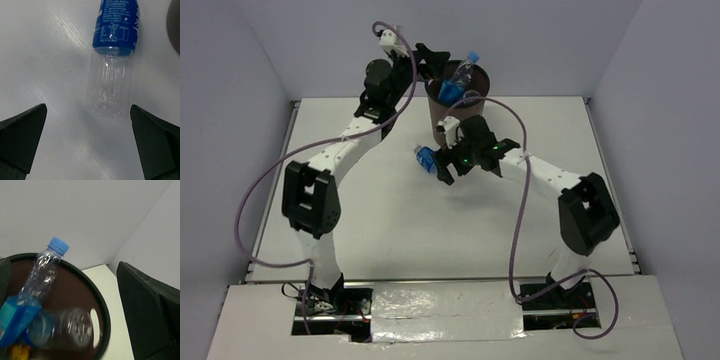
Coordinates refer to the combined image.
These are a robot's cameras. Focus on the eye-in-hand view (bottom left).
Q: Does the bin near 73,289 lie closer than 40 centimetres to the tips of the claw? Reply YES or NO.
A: YES
